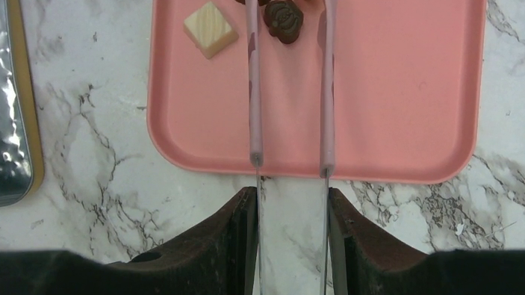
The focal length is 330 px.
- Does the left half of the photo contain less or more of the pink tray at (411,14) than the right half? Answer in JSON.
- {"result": "less"}
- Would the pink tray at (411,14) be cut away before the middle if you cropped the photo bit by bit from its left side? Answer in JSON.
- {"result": "no"}
